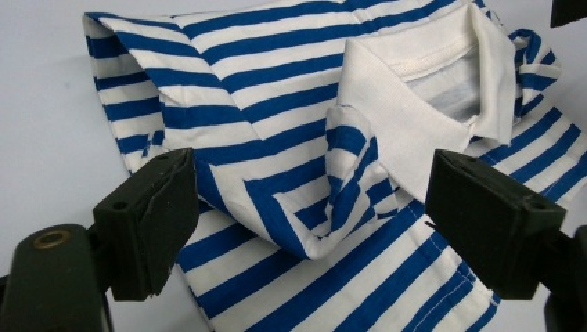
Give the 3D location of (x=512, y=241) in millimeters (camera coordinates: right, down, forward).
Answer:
(50, 17, 68)

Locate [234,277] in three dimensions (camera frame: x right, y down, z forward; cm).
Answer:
(-2.3, 4.4, 11.8)

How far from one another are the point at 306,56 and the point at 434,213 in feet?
0.396

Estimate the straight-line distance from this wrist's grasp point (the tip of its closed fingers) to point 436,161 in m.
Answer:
0.039

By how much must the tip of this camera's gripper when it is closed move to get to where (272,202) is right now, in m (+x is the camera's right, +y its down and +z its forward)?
(-0.018, 0.013, 0.008)

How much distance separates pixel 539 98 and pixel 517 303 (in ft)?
0.587

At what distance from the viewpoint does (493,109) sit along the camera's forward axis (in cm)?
16.2

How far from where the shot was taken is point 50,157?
0.123 metres

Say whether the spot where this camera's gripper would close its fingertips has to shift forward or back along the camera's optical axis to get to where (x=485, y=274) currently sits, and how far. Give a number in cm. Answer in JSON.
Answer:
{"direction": "back", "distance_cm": 3.6}

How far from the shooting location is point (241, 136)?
130mm

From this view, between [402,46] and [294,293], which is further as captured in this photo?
[402,46]

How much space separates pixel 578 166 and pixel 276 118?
224 mm

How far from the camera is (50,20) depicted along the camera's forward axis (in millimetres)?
156

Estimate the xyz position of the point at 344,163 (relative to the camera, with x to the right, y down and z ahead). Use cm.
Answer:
(1.7, -0.1, 10.3)

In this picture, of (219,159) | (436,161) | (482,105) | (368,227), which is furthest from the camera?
(482,105)

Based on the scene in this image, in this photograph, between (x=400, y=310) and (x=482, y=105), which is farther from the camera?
(x=482, y=105)

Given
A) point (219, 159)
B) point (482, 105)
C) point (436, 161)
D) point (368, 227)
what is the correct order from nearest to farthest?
point (436, 161)
point (219, 159)
point (368, 227)
point (482, 105)

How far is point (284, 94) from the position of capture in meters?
0.158

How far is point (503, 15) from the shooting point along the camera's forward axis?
314 millimetres

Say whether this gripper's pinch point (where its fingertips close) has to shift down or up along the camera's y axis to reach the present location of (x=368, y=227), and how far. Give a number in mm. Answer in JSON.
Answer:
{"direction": "down", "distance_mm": 27}

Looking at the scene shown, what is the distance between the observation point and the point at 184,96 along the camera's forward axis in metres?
0.122

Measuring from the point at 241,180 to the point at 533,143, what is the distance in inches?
8.55

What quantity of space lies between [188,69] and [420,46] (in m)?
0.118

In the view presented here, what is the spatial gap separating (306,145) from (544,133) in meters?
0.197

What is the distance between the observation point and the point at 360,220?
0.374ft

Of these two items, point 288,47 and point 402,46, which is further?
point 288,47

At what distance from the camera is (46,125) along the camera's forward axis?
13.0 cm
